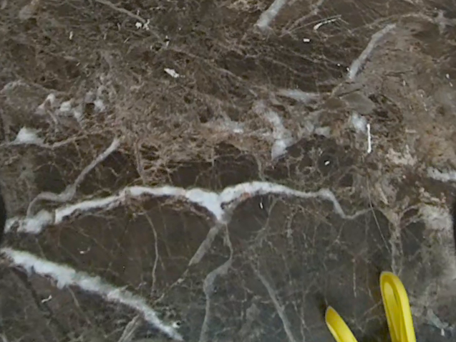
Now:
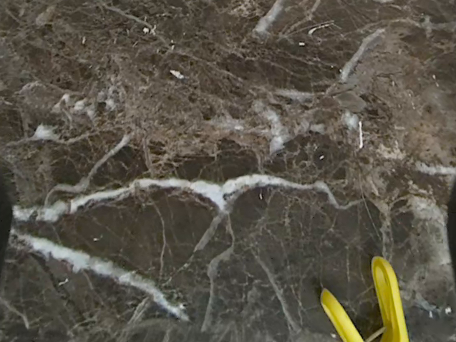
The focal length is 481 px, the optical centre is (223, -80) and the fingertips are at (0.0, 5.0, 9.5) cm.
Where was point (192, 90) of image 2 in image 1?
[187, 90]
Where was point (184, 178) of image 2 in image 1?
[178, 185]
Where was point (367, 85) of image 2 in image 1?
[376, 85]
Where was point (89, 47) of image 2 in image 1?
[77, 43]
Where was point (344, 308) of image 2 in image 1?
[349, 326]
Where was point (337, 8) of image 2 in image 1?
[345, 1]
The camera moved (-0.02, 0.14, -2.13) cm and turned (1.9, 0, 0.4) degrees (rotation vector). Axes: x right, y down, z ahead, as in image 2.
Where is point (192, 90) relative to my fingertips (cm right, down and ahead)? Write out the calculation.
In image 1: (187, 90)
Lens distortion: small
Corrected for the turn = (187, 90) rotated by (-1.9, 0, -0.4) degrees = (188, 108)
Parallax in y = 108 - 90 = 18 px
Pixels from centre = 108 - (-80) = 188 px
Depth = (focal length · move down - pixels from centre · move ahead) / parallax = (481 · 0.14 - 188 · (-2.13)) / 18 = (67.34 - (-400.44)) / 18 = 467.78 / 18 = 26.0 cm
Right of the camera ≈ -1.7 cm
Down from the camera ≈ 8.6 cm
From the fingertips = (right, down, depth) - fingertips = (-1.7, 8.6, 26.0) - (0.0, 5.0, 9.5) = (-1.7, 3.6, 16.5) cm
Is that point where the fingertips would close? no
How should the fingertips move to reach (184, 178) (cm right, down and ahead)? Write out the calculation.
In image 1: (178, 185)
Lens distortion: small
Corrected for the turn = (178, 185) rotated by (-1.9, 0, -0.4) degrees = (179, 207)
Parallax in y = 207 - 178 = 29 px
Pixels from centre = 207 - (-80) = 287 px
Depth = (focal length · move down - pixels from centre · move ahead) / parallax = (481 · 0.14 - 287 · (-2.13)) / 29 = (67.34 - (-611.31)) / 29 = 678.65 / 29 = 23.4 cm
Right of the camera ≈ -1.9 cm
Down from the camera ≈ 11.7 cm
From the fingertips = (right, down, depth) - fingertips = (-1.9, 11.7, 23.4) - (0.0, 5.0, 9.5) = (-1.9, 6.7, 13.9) cm
Is that point where the fingertips would close? no
